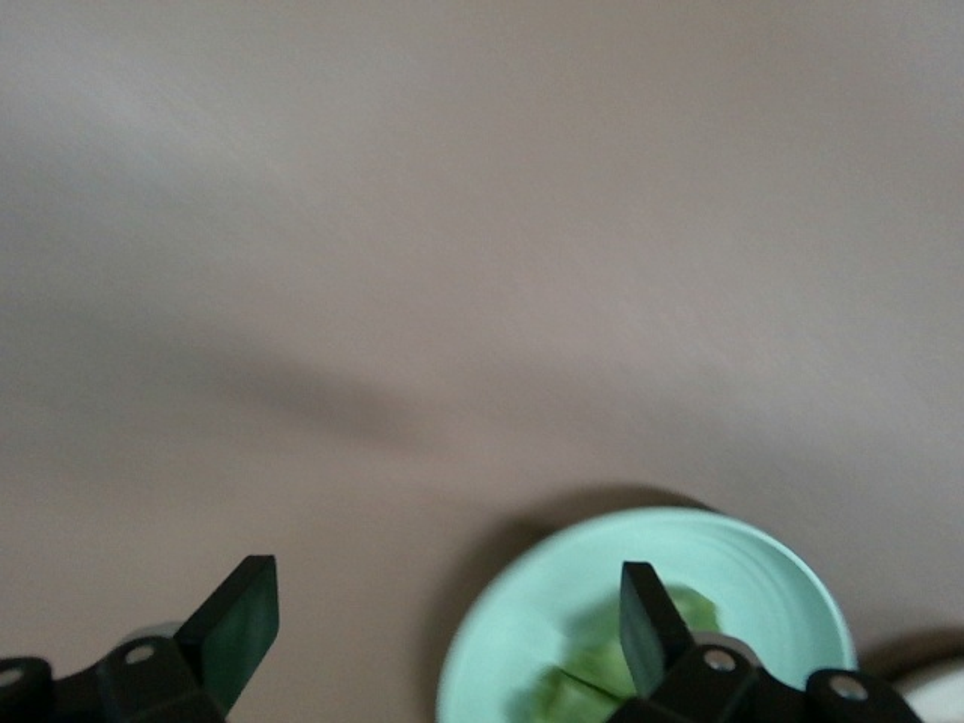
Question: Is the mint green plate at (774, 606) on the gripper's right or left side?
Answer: right

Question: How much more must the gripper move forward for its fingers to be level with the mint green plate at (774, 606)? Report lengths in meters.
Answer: 0.100

